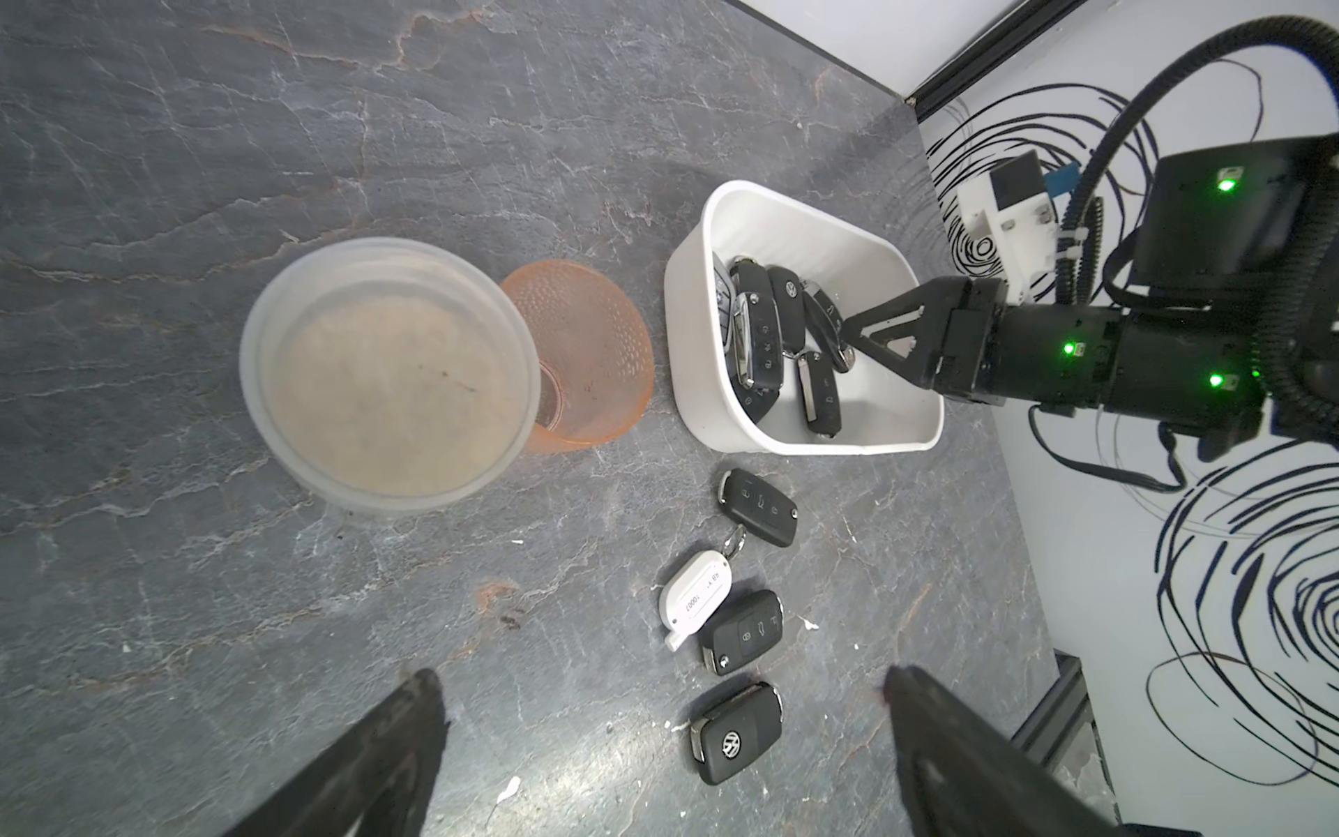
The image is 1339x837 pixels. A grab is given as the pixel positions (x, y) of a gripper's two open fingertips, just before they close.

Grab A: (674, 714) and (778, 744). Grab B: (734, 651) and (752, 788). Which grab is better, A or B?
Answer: A

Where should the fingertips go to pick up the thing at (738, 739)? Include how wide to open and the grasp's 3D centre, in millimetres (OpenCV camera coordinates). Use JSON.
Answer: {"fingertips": [[683, 782], [771, 673]], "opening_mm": 84, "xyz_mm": [42, 172, 286]}

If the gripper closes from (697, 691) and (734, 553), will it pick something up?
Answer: Yes

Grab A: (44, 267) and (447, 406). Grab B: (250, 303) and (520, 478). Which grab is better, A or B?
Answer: B

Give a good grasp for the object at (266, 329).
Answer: [[215, 333], [537, 449]]

